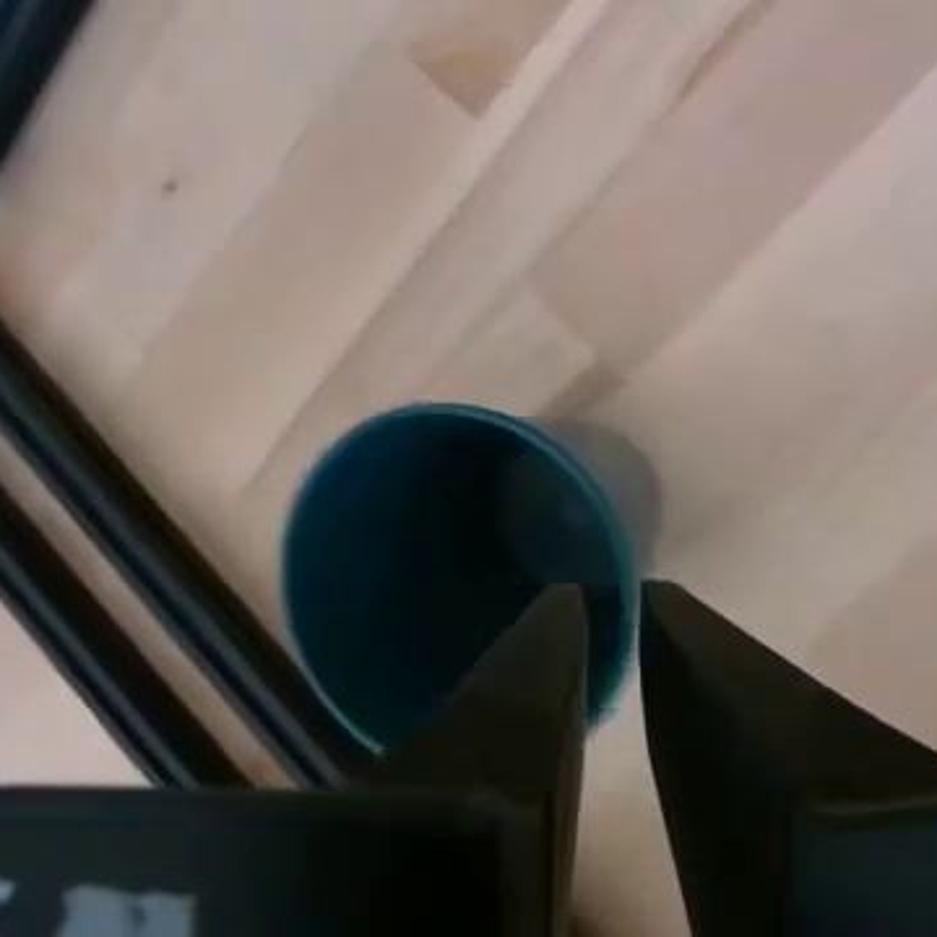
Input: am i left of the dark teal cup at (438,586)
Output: No.
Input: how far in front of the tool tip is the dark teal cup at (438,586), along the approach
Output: Approximately 4 in.
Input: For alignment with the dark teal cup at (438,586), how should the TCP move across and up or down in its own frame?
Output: Left: 1 in, down: 2 in.
